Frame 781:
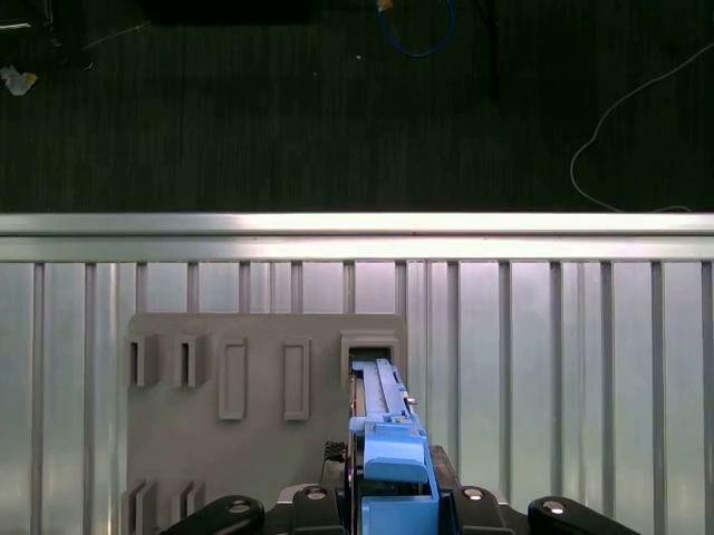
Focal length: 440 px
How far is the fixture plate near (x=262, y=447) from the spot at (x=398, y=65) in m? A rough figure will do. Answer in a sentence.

The direct distance between the fixture plate near (x=262, y=447) and the spot at (x=398, y=65) works out to 1.10 m.

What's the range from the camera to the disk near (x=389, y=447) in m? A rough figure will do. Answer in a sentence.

The distance between the lens and the disk near (x=389, y=447) is 0.13 m.

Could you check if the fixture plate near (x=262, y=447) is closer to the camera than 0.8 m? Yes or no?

Yes.

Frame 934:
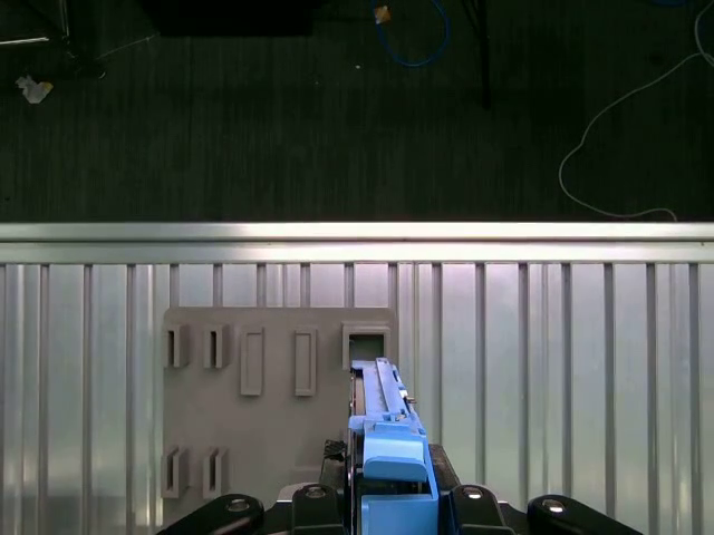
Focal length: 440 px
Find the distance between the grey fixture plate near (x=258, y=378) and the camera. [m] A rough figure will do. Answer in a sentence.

The grey fixture plate near (x=258, y=378) appears at a camera distance of 0.38 m.

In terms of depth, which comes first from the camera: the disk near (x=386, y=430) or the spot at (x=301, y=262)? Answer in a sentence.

From the camera's viewpoint, the closer of the disk near (x=386, y=430) and the spot at (x=301, y=262) is the disk near (x=386, y=430).

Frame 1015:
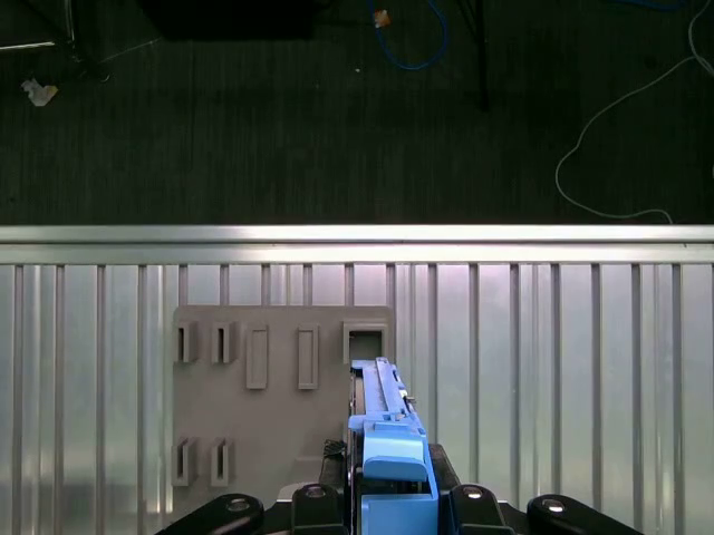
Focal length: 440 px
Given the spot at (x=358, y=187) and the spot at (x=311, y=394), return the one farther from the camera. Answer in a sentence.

Measured from the camera, the farther of the spot at (x=358, y=187) and the spot at (x=311, y=394) is the spot at (x=358, y=187).

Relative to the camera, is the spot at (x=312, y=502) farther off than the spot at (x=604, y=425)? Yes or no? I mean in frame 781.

No.

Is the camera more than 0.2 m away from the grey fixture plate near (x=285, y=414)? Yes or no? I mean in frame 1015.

Yes.

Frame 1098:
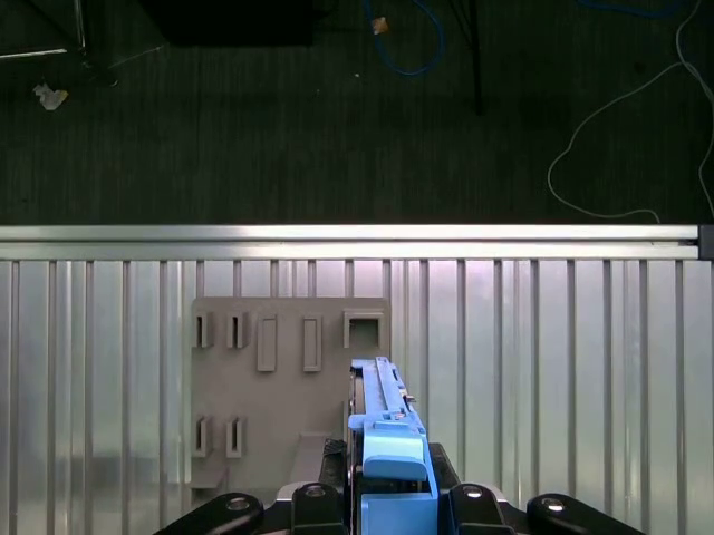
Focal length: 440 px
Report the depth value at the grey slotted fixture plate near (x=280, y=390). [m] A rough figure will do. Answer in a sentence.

The range from the camera to the grey slotted fixture plate near (x=280, y=390) is 0.46 m.

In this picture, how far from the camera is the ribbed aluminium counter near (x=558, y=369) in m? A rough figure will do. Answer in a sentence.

The distance between the camera and the ribbed aluminium counter near (x=558, y=369) comes out to 0.47 m.

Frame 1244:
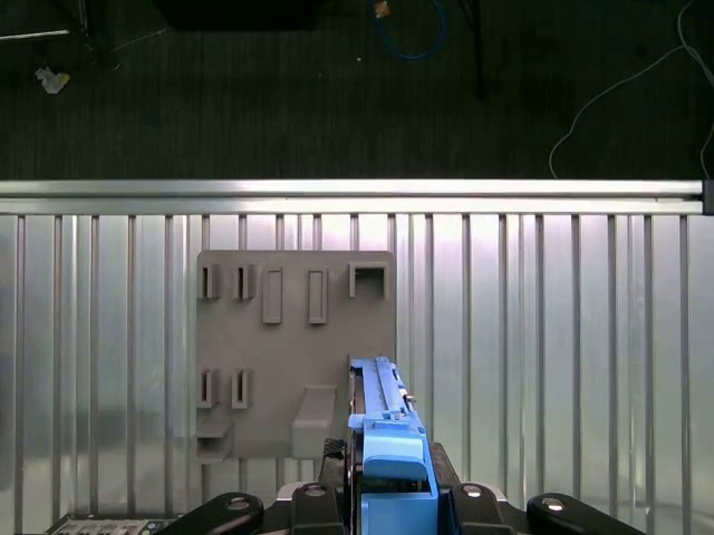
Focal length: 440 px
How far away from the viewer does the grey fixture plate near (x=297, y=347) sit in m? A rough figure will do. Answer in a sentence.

By my estimate, the grey fixture plate near (x=297, y=347) is 0.46 m from the camera.

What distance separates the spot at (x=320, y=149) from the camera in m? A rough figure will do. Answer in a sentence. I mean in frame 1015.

The distance from the camera to the spot at (x=320, y=149) is 1.25 m.

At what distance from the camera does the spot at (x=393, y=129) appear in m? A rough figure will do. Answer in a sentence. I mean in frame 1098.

The spot at (x=393, y=129) lies at roughly 1.30 m from the camera.

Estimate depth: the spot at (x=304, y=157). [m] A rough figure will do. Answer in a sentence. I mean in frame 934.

The spot at (x=304, y=157) sits 1.23 m from the camera.

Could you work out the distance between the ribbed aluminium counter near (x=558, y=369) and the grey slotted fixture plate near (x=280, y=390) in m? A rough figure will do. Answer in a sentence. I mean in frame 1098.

The direct distance between the ribbed aluminium counter near (x=558, y=369) and the grey slotted fixture plate near (x=280, y=390) works out to 0.30 m.

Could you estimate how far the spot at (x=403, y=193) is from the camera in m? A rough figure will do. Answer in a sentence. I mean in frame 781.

The depth at the spot at (x=403, y=193) is 1.17 m.

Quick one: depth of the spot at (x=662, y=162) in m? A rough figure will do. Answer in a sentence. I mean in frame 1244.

The distance between the lens and the spot at (x=662, y=162) is 1.32 m.

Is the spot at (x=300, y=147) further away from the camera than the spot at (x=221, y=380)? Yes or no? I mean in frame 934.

Yes.

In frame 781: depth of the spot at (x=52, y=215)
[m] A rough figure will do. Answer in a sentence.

The camera is separated from the spot at (x=52, y=215) by 0.33 m.

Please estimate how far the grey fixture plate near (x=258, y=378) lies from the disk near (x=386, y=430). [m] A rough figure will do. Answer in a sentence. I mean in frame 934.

As the crow flies, the grey fixture plate near (x=258, y=378) to the disk near (x=386, y=430) is 0.27 m.

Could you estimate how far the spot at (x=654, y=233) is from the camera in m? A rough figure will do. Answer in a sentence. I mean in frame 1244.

From where the picture was taken, the spot at (x=654, y=233) is about 0.48 m away.

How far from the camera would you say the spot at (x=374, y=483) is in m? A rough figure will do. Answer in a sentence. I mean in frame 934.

The z-distance from the camera to the spot at (x=374, y=483) is 0.12 m.

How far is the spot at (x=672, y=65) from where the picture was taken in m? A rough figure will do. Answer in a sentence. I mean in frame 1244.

The camera sees the spot at (x=672, y=65) at a depth of 1.33 m.

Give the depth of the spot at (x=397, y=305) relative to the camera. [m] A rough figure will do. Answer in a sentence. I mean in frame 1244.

Along the camera's viewing axis, the spot at (x=397, y=305) is 0.47 m out.

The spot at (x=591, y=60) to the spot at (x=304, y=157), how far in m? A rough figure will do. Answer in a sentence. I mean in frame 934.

As the crow flies, the spot at (x=591, y=60) to the spot at (x=304, y=157) is 0.87 m.

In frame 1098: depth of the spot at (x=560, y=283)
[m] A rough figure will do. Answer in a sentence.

The distance between the lens and the spot at (x=560, y=283) is 0.48 m.

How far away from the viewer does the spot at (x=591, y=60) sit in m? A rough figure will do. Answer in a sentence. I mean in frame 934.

The spot at (x=591, y=60) has a depth from the camera of 1.25 m.

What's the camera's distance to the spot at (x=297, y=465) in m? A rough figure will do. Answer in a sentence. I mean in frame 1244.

The camera sees the spot at (x=297, y=465) at a depth of 0.47 m.

